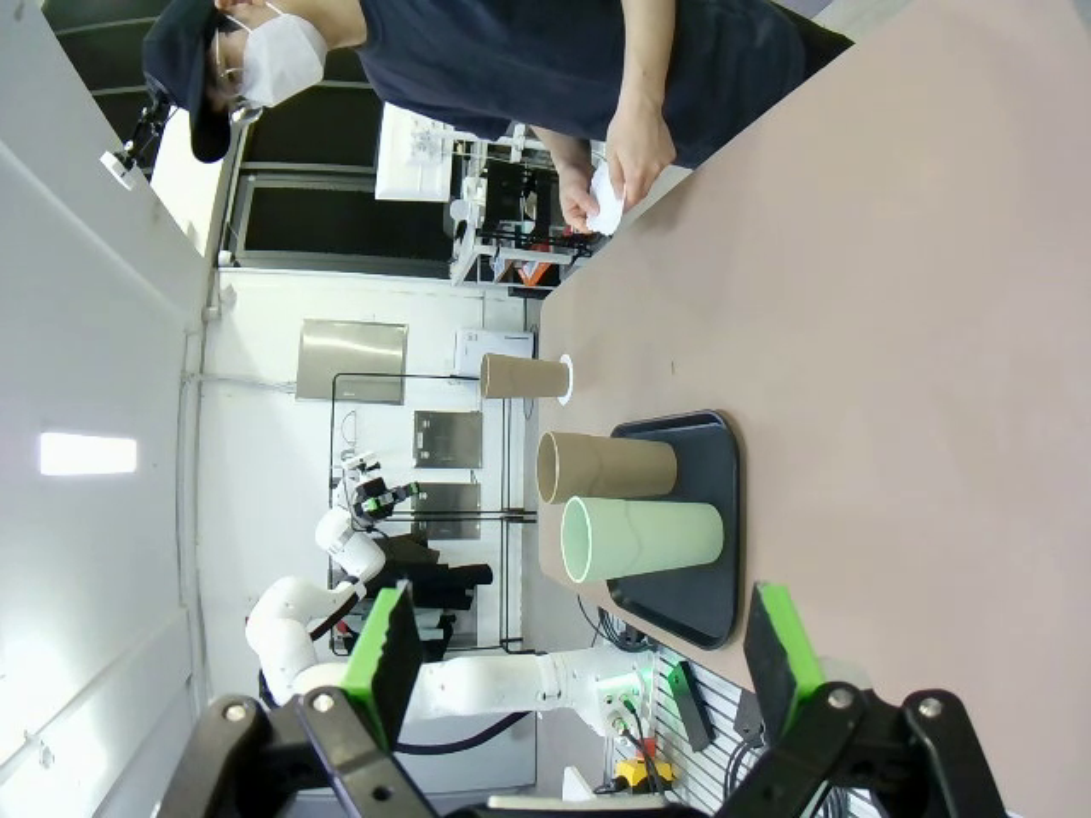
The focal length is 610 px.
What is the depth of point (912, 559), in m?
0.389
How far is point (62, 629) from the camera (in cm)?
215.1
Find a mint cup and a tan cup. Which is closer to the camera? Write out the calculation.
Mint cup: pixel (611, 537), depth ≈ 58.1 cm
Tan cup: pixel (577, 464), depth ≈ 68.3 cm
Compare the depths: 58.1 < 68.3
Closer: mint cup
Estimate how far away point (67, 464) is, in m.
2.346
